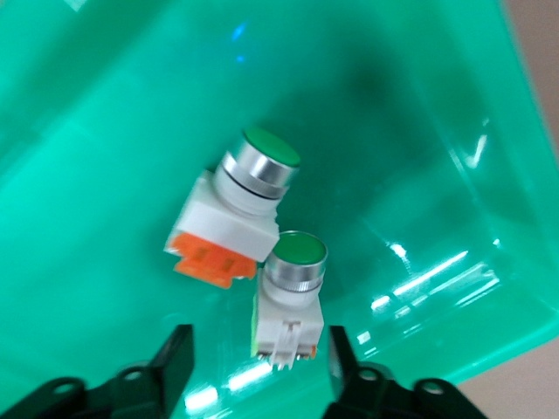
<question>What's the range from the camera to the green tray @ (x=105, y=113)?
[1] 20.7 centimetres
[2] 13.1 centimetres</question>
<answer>2</answer>
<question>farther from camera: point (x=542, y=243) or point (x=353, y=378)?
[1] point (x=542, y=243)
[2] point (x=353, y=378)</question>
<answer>1</answer>
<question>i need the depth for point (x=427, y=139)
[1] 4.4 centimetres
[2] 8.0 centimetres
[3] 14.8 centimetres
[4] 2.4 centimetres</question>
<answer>3</answer>
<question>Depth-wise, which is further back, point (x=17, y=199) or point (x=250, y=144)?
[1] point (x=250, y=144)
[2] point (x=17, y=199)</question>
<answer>2</answer>
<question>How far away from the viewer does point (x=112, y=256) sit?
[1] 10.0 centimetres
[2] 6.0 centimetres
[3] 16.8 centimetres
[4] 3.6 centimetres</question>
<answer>3</answer>
